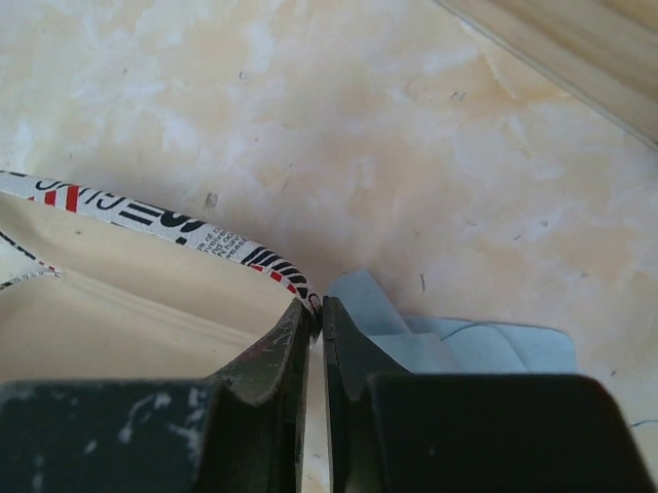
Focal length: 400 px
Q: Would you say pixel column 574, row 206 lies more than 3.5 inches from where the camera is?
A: Yes.
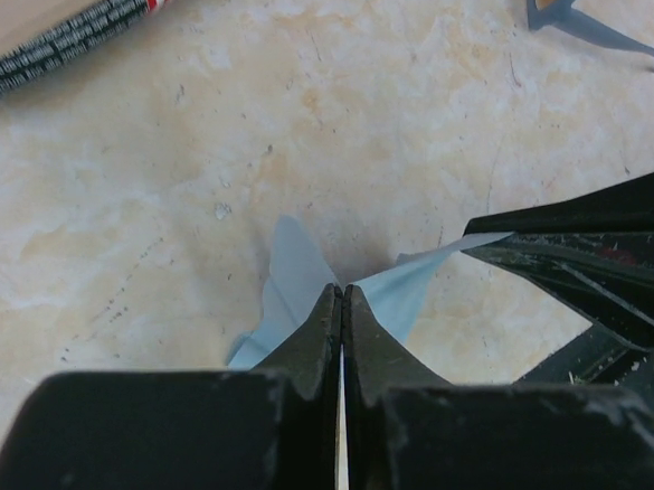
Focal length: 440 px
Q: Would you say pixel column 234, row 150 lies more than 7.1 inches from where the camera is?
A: Yes.
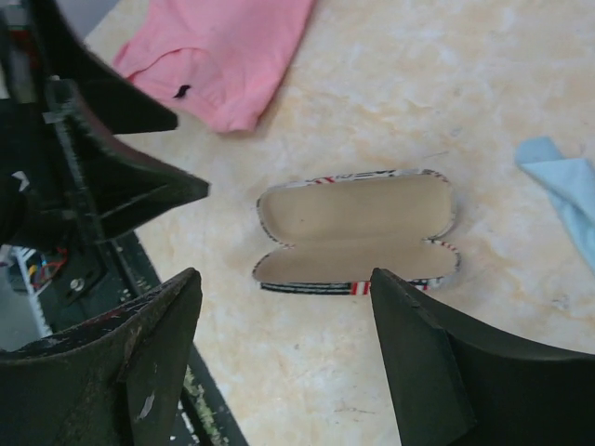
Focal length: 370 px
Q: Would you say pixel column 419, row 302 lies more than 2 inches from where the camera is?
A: Yes.
